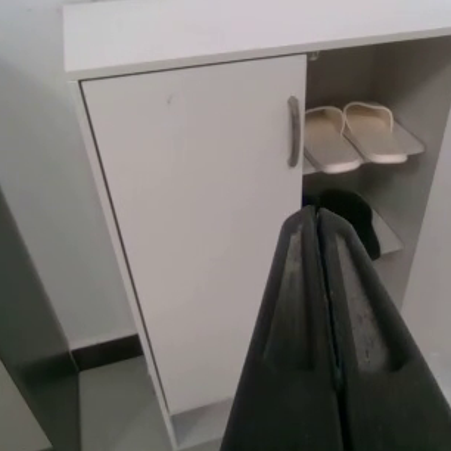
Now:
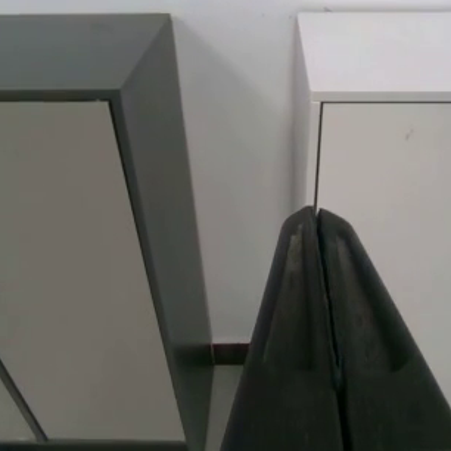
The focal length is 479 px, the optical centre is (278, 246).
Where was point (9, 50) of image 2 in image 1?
out of view
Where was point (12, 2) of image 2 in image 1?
out of view
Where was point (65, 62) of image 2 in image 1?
out of view
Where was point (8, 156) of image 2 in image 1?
out of view
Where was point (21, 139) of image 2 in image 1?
out of view
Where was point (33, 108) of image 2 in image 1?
out of view
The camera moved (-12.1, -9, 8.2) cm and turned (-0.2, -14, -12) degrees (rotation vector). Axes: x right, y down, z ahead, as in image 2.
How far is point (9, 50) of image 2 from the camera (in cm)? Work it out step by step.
Same point in image 1: out of view, so can't triangulate
Depth ≈ 51.5 cm
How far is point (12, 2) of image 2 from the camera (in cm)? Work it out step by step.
Same point in image 1: out of view, so can't triangulate
Depth ≈ 61.2 cm
